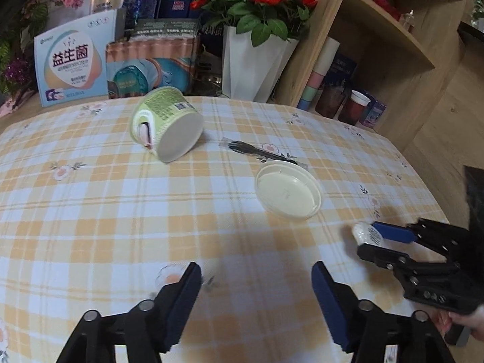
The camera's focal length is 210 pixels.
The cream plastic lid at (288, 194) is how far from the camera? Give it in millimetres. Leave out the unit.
258
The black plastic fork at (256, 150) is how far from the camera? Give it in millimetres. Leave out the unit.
291
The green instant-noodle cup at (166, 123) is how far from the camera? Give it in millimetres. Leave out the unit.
184
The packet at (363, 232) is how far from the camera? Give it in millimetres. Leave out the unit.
192
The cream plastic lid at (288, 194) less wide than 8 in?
yes
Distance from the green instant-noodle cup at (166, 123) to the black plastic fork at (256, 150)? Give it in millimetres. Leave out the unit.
142
